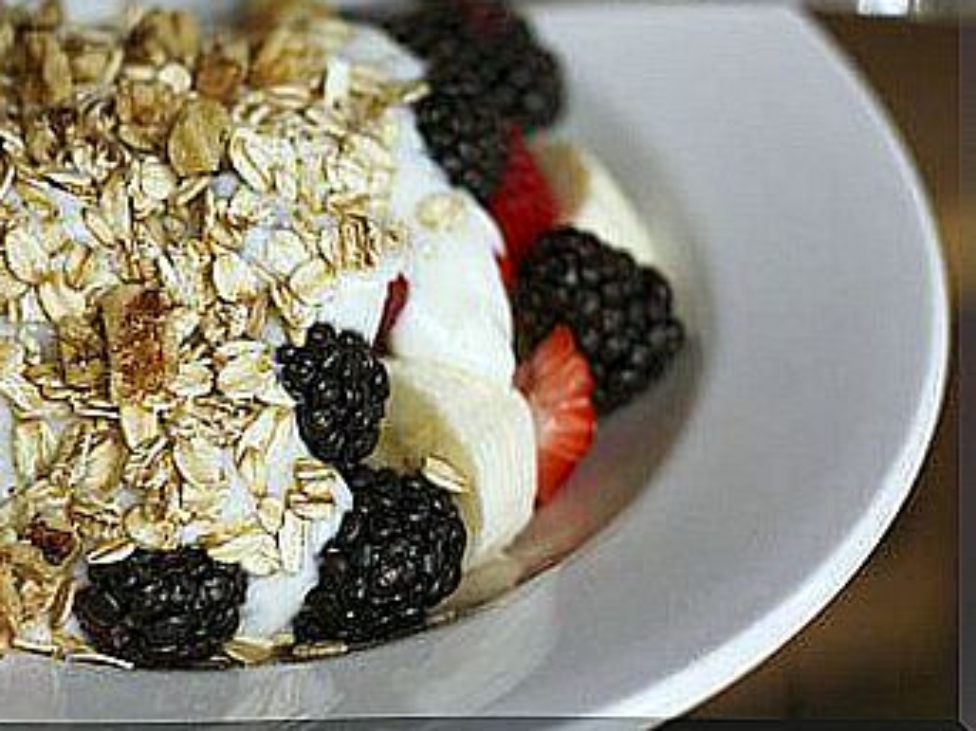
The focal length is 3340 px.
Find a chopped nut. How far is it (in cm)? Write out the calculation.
Position in the image: (138, 342)
Edges: (135, 288), (140, 396)
Size in pixels = sqrt((140 - 135)^2 + (396 - 288)^2) = 108 px
Real size ≈ 1.4 cm
Depth = focal length * real size / size in pixels = 3340 * 1.4 / 108 = 43.3 cm
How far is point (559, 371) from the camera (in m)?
0.456
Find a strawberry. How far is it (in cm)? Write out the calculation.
Position in the image: (559, 408)
Edges: (547, 502), (559, 325)
Size in pixels = sqrt((559 - 547)^2 + (502 - 325)^2) = 177 px
Real size ≈ 2.4 cm
Depth = focal length * real size / size in pixels = 3340 * 2.4 / 177 = 45.3 cm
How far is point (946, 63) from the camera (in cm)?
56.8
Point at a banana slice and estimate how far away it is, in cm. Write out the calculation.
Position in the image: (465, 445)
Edges: (405, 359), (519, 530)
Size in pixels = sqrt((519 - 405)^2 + (530 - 359)^2) = 206 px
Real size ≈ 2.7 cm
Depth = focal length * real size / size in pixels = 3340 * 2.7 / 206 = 43.8 cm
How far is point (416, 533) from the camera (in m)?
0.422
